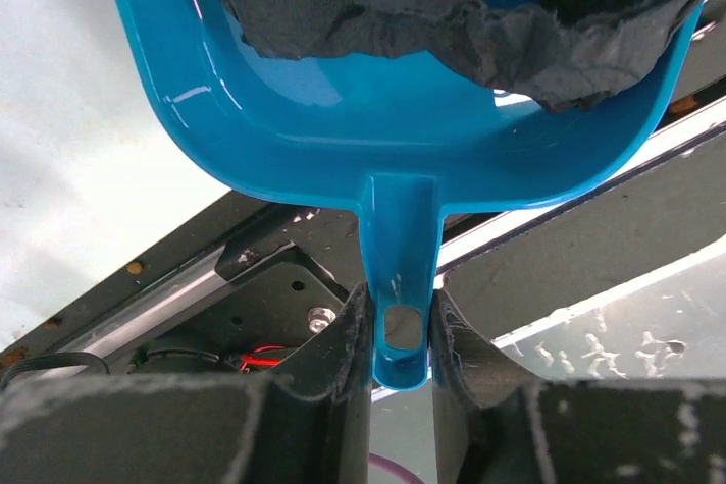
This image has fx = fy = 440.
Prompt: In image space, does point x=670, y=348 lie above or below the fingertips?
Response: Below

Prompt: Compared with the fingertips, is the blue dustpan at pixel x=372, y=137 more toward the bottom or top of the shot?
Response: Top

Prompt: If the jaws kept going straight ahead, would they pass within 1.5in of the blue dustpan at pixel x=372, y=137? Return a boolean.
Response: False

